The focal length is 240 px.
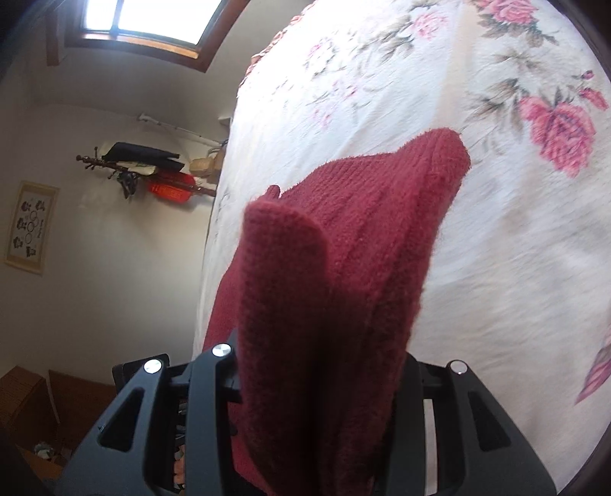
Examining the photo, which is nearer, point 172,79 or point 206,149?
point 172,79

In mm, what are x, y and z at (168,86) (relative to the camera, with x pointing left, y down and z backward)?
(1311, -1554, -1523)

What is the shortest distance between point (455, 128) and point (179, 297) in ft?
8.038

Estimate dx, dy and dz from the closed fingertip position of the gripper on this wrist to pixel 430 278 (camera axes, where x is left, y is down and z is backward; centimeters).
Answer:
(-10.7, -1.2, -5.6)

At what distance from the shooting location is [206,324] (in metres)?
0.646

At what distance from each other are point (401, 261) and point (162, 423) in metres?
0.089

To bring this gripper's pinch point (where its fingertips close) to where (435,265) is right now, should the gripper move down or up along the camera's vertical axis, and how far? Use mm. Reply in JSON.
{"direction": "up", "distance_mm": 24}

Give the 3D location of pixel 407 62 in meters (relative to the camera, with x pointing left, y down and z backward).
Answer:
(-0.154, -0.290, -0.249)

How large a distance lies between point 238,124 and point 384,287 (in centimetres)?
104.8

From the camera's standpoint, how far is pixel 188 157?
2248 millimetres

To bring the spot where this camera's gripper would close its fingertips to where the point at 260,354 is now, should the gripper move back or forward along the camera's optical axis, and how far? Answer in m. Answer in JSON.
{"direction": "back", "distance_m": 0.068}

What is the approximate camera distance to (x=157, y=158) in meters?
1.551

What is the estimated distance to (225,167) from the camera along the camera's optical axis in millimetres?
894

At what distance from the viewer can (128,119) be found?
5.562ft

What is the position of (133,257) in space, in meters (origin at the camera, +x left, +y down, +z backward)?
(1.679, 0.068, -1.817)

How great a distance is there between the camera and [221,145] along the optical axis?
2388 millimetres

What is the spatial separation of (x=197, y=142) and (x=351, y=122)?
2.591m

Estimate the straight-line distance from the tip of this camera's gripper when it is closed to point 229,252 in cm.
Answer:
53.1

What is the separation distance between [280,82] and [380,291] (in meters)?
0.832

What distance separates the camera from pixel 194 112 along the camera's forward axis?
1.939 meters

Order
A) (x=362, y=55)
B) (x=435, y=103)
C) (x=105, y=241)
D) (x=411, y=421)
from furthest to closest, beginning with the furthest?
(x=105, y=241) → (x=362, y=55) → (x=435, y=103) → (x=411, y=421)

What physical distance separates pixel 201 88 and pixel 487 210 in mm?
2374

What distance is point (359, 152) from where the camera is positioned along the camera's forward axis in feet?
1.006

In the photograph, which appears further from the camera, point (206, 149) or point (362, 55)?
point (206, 149)

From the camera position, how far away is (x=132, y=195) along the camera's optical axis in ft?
5.909

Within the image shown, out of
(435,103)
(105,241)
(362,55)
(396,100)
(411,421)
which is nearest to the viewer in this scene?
(411,421)
